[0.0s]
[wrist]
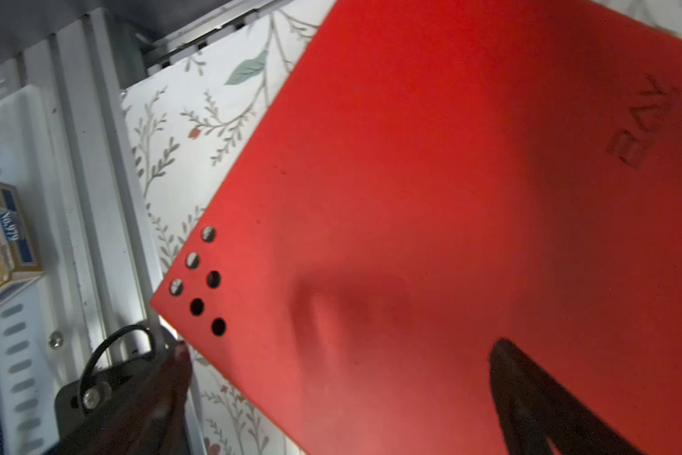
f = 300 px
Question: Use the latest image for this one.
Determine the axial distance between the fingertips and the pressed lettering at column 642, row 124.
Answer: 7.1 centimetres

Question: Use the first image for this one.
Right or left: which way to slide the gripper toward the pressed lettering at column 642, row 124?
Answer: Right

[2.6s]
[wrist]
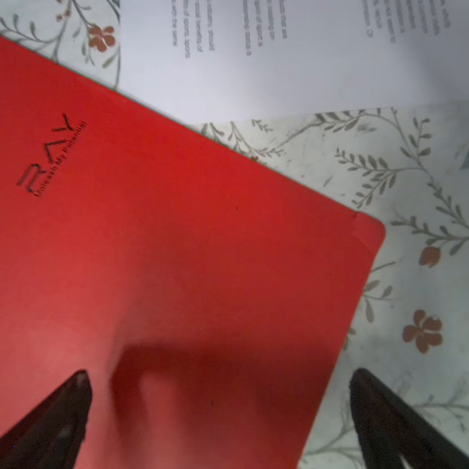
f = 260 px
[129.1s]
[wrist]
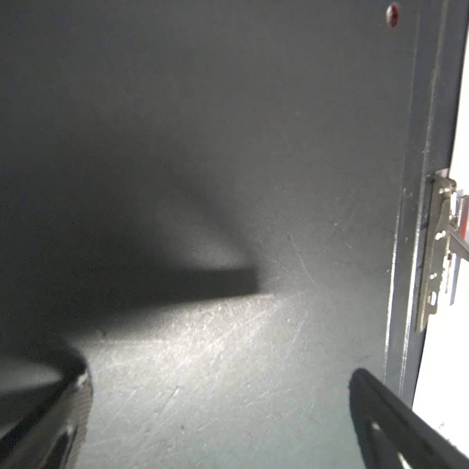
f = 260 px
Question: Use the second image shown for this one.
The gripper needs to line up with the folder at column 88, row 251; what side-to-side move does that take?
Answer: Left 5.8 centimetres

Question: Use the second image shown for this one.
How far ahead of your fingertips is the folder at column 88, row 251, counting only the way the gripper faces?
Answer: 4.3 centimetres

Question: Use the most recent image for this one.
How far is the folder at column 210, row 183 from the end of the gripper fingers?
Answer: 6.8 centimetres

